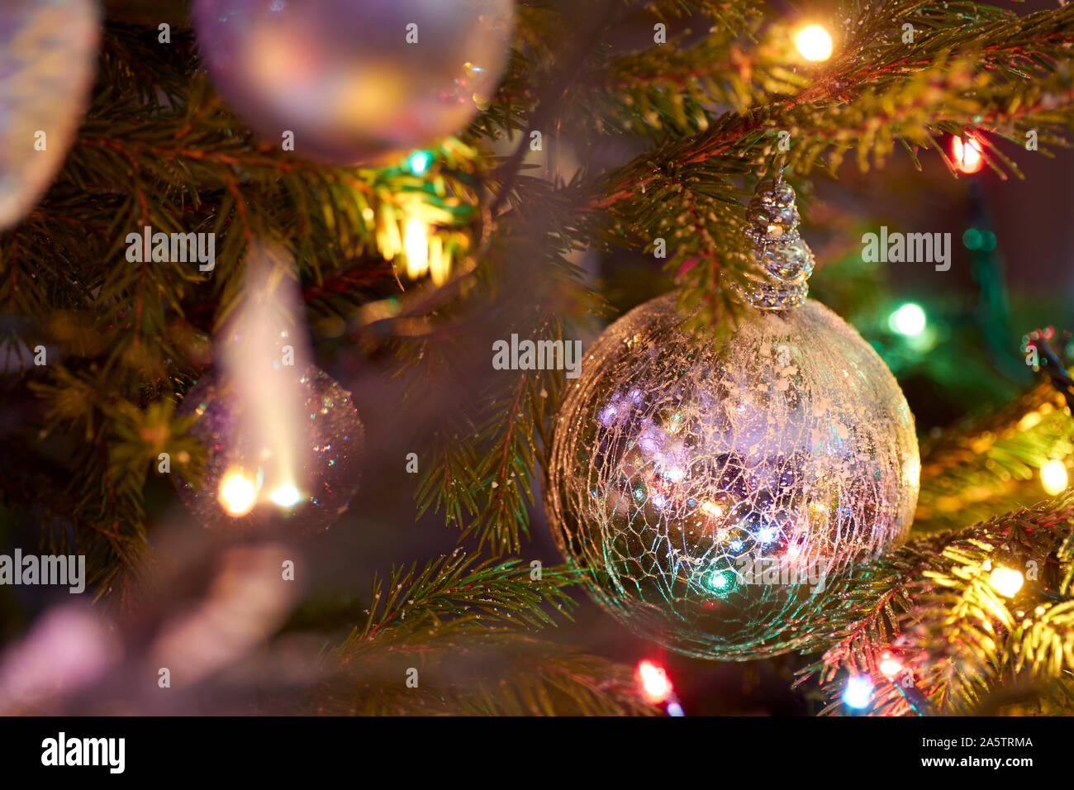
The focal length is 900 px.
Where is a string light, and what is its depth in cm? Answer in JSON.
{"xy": [415, 247], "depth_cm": 21.6}
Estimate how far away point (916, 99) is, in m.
0.21
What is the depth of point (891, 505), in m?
0.27
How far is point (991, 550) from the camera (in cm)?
26.7
